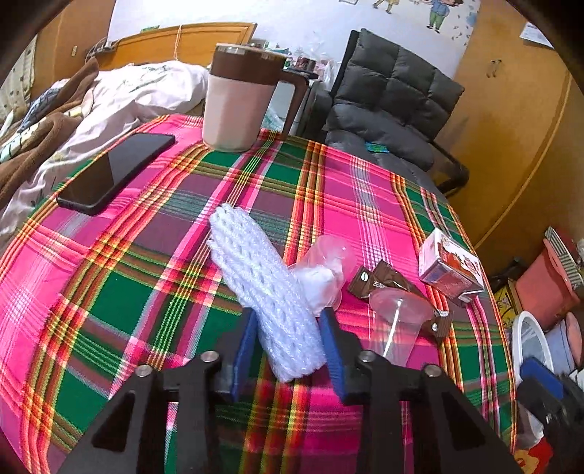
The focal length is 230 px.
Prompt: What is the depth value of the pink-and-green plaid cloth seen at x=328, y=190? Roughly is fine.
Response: 9 in.

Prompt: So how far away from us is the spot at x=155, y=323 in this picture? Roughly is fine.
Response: 4 in.

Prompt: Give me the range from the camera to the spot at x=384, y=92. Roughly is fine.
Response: 21 in.

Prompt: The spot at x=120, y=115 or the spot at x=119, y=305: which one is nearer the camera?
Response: The spot at x=119, y=305.

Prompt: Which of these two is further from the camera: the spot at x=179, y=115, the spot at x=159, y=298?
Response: The spot at x=179, y=115.

